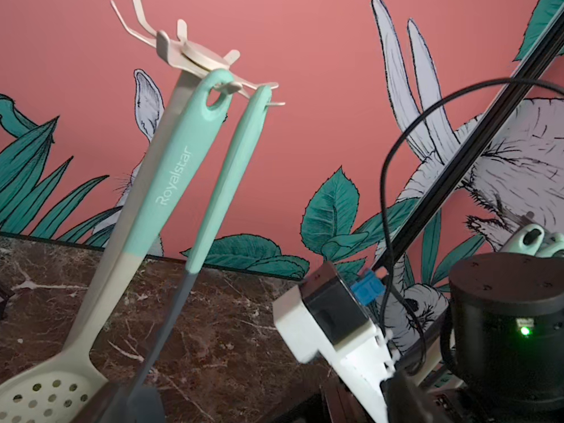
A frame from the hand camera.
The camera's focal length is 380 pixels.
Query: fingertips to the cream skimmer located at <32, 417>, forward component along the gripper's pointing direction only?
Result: 4.4 inches
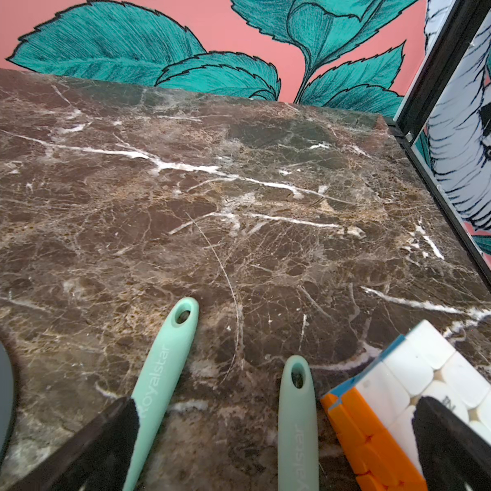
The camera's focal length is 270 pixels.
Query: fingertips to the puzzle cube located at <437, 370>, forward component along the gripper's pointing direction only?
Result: 1.1 inches
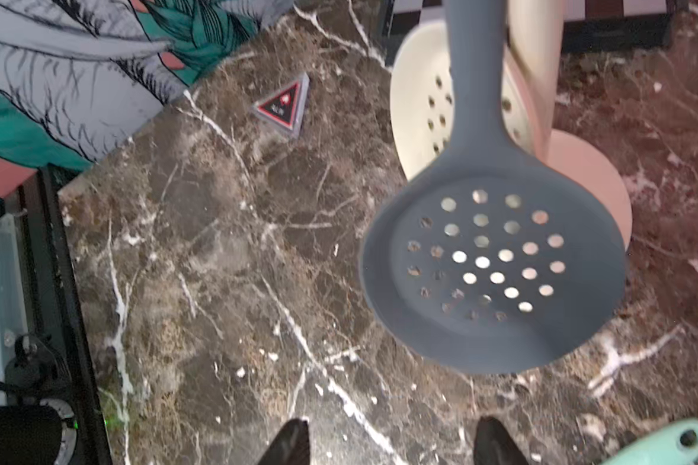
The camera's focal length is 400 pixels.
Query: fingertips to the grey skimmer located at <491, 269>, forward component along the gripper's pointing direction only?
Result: 2.5 inches
